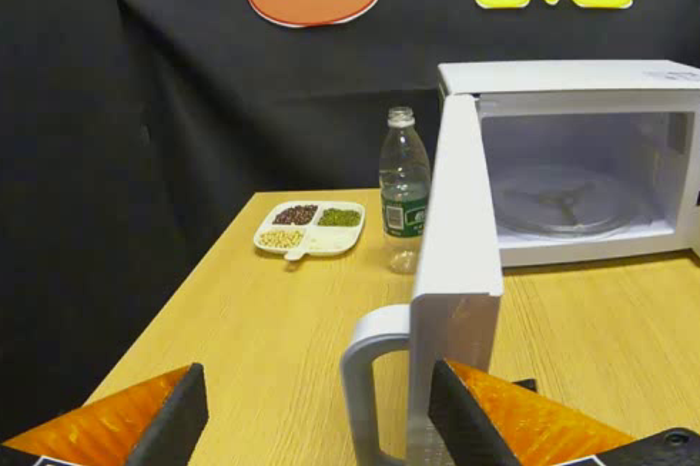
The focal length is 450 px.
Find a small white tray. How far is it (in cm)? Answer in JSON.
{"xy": [324, 238], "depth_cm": 66.2}
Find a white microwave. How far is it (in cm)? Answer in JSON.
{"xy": [628, 153], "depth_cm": 61.1}
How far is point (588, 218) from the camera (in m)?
0.544
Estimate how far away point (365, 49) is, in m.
0.864
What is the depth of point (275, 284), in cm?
56.9
